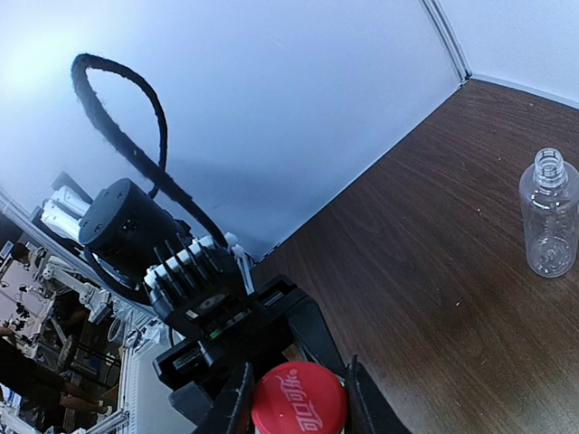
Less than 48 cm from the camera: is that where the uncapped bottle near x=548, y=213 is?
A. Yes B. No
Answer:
A
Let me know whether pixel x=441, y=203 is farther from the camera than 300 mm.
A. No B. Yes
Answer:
B
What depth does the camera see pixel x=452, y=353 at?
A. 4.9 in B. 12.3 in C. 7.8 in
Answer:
B
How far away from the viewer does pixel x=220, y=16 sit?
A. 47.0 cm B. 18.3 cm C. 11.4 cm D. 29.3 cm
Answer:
A
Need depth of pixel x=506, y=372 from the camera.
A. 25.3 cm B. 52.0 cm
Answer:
A
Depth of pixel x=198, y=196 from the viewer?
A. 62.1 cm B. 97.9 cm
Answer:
A
